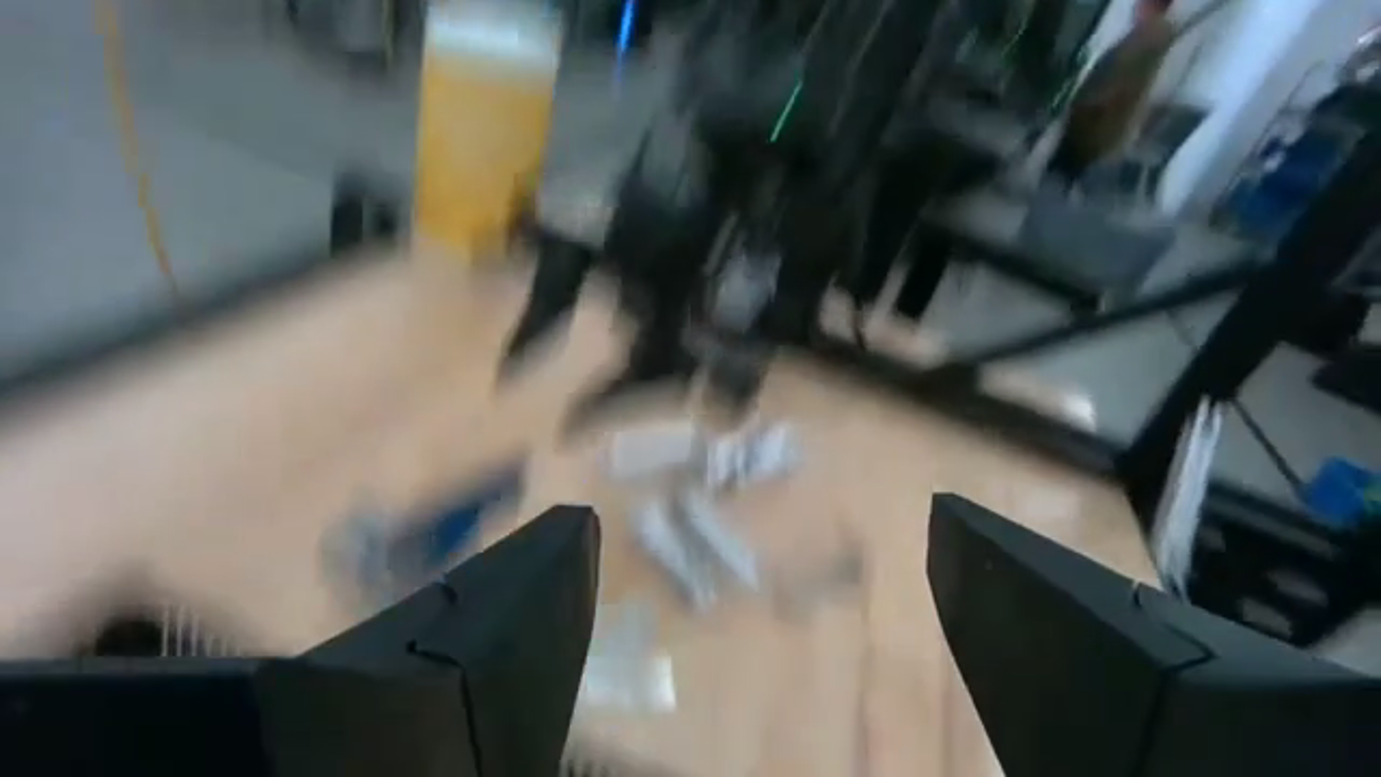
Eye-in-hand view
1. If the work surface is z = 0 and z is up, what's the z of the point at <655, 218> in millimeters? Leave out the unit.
187
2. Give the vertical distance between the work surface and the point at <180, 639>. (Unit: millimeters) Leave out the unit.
42
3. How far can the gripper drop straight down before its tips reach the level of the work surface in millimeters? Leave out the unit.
245
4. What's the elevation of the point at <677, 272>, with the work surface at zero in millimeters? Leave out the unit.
158
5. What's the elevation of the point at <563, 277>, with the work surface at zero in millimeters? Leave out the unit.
133
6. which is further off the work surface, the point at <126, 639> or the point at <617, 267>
point at <617, 267>
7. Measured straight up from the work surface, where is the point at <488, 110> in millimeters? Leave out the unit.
143
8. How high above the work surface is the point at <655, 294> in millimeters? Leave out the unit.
142
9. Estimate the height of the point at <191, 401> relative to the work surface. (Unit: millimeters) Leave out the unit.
0
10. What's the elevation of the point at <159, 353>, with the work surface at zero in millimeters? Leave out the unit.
0
